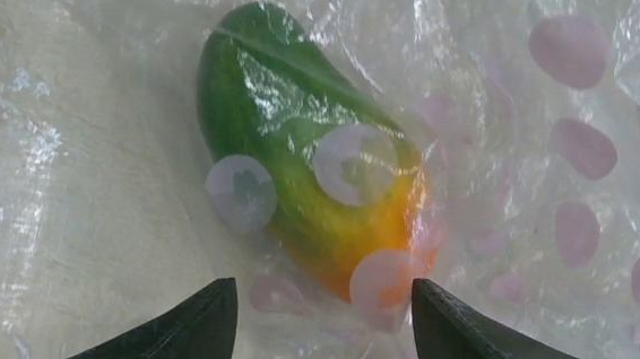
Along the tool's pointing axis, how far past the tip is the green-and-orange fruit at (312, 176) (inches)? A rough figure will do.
Around 1 inch to go.

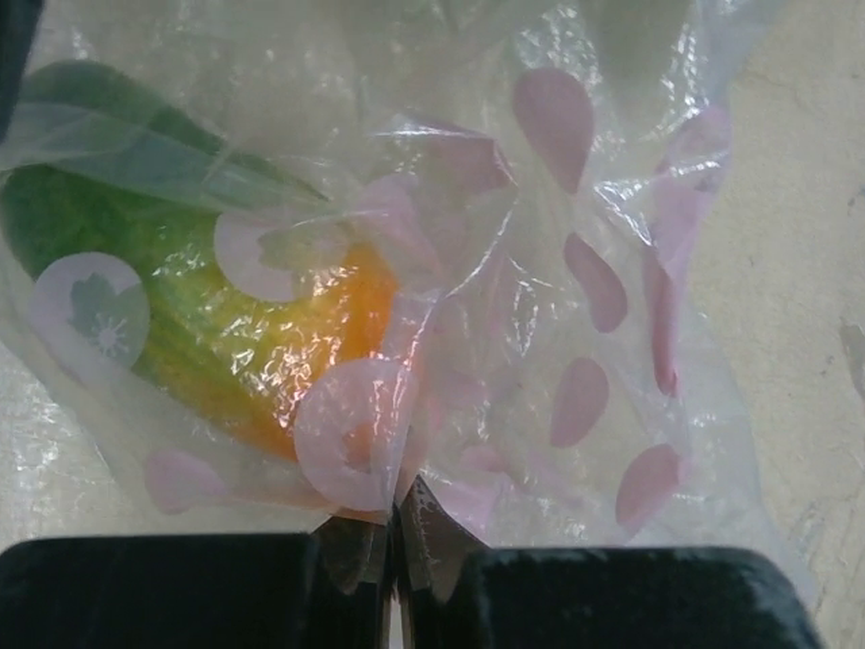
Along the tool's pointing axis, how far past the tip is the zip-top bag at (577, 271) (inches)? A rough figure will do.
Around 3 inches to go.

